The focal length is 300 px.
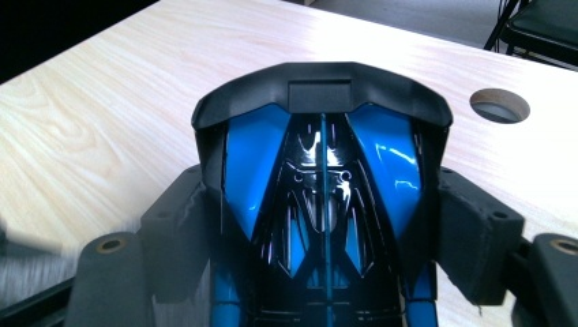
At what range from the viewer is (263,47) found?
385 millimetres

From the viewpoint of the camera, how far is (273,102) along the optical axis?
80 millimetres

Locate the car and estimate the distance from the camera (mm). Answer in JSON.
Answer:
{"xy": [321, 169], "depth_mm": 77}

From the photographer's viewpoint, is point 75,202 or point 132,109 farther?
point 132,109

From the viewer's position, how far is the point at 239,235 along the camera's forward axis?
0.073 meters

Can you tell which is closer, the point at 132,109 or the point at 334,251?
the point at 334,251

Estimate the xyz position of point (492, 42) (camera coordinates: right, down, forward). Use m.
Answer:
(0.589, -0.347, 0.848)

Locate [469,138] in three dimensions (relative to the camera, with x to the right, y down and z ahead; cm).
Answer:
(15.8, -2.2, 25.7)

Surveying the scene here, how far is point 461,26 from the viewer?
50.34 inches

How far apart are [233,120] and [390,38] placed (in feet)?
1.127

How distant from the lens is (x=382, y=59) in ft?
1.111

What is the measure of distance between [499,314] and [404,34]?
31.2 cm

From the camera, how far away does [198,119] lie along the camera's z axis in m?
0.080

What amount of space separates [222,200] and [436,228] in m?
0.056

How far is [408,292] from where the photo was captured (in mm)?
71

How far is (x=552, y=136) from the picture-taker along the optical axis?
0.809 feet

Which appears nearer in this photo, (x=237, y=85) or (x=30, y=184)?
(x=237, y=85)
